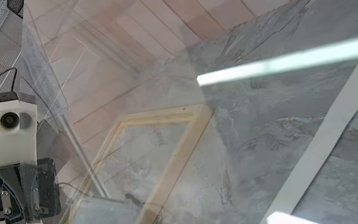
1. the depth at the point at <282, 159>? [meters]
Roughly 0.379 meters.
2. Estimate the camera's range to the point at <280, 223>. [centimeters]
Roughly 33.0 centimeters.
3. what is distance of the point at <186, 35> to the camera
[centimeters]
Roughly 73.1 centimeters.
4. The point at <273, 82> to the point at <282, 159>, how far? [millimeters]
Roughly 122 millimeters.
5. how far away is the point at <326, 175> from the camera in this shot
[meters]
Roughly 0.333 meters.
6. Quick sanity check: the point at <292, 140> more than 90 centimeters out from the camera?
No.
